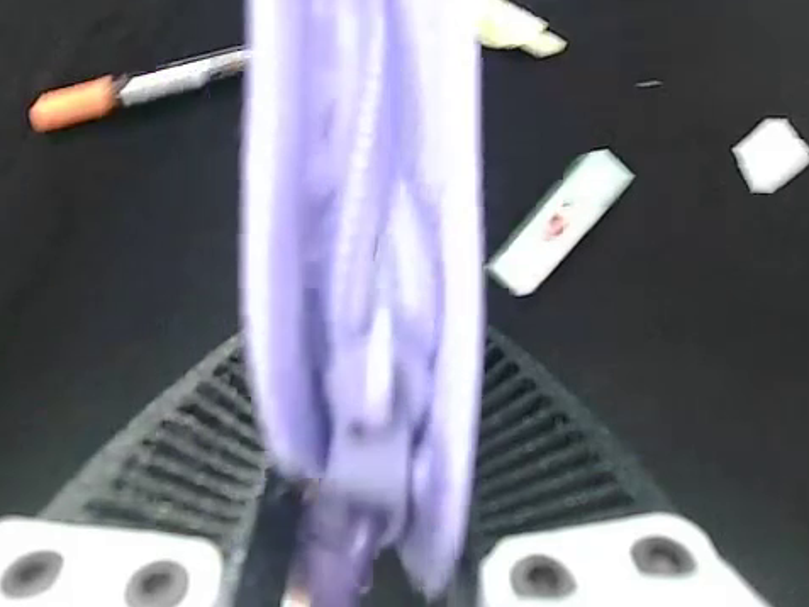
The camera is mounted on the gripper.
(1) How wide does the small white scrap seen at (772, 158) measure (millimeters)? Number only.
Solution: 30
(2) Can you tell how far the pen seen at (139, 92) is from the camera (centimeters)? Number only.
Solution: 28.5
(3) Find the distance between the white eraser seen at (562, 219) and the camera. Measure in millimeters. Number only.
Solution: 292
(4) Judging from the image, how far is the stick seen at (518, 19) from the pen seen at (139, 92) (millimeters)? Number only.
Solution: 146
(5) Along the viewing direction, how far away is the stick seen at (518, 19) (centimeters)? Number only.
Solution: 29.9
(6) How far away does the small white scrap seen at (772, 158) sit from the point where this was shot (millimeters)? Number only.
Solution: 315
